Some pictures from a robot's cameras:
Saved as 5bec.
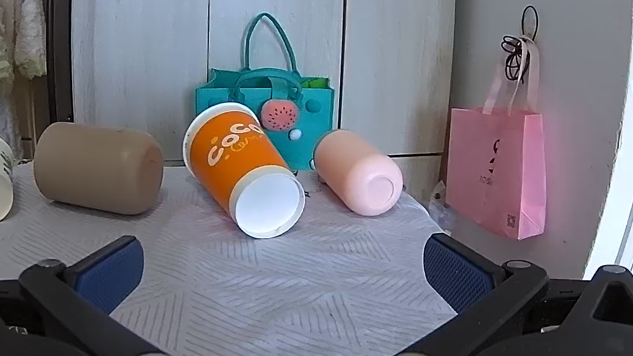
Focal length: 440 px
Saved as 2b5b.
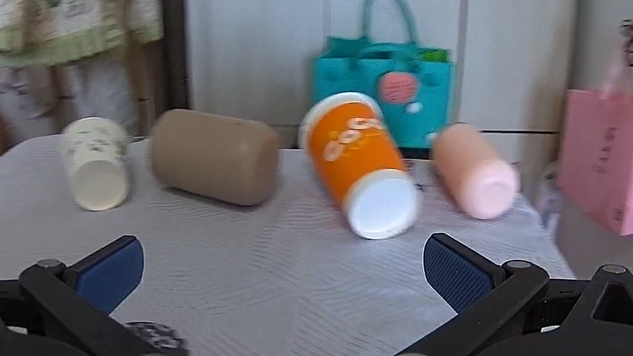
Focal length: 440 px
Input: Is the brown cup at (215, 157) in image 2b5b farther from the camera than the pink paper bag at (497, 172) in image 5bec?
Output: no
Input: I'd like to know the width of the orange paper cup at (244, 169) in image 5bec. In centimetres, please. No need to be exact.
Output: around 7 cm
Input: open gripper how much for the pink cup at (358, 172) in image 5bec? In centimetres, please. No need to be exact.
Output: around 6 cm
